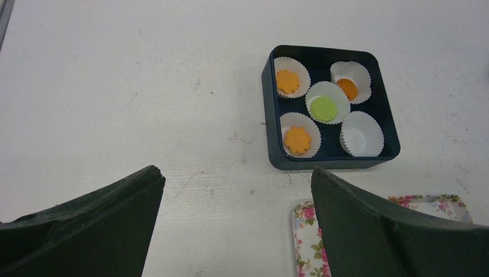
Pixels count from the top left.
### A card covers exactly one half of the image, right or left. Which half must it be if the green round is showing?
left

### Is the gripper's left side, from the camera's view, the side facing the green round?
no

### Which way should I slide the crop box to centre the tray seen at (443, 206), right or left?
right

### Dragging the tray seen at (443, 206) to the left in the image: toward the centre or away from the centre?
toward the centre

